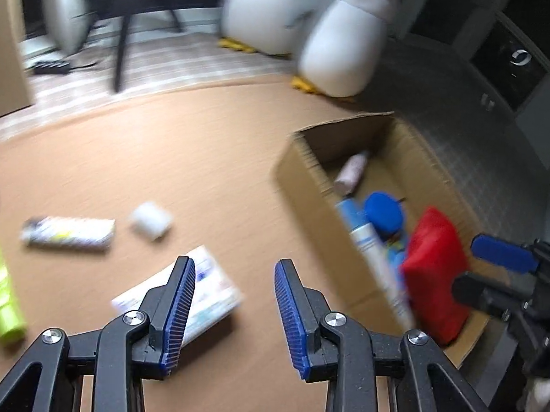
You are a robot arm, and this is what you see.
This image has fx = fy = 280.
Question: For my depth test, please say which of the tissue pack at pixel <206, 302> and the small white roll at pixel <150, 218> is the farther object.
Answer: The small white roll

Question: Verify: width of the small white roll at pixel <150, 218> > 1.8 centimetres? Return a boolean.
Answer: True

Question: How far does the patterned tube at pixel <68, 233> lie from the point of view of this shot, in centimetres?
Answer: About 20 centimetres

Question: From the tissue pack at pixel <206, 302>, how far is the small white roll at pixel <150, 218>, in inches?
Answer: About 3 inches

